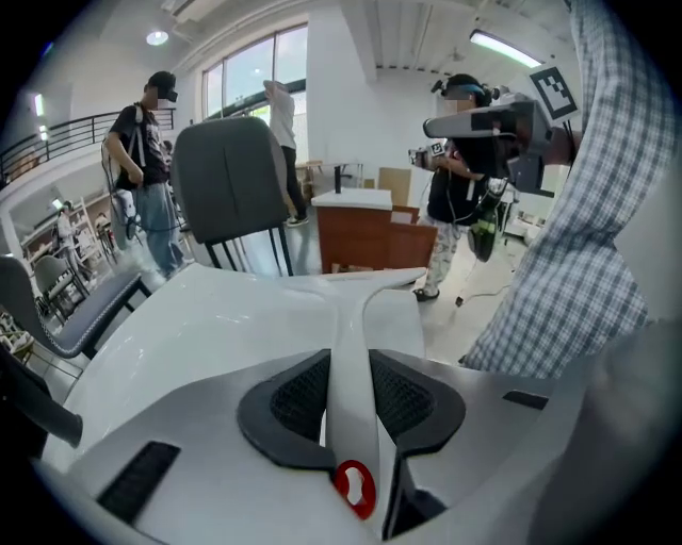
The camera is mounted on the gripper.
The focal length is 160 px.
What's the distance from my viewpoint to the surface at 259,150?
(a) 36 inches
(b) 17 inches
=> b
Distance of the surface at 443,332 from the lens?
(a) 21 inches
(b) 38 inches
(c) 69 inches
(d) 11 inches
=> b
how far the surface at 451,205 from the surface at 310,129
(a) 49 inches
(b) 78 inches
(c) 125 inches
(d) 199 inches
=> c
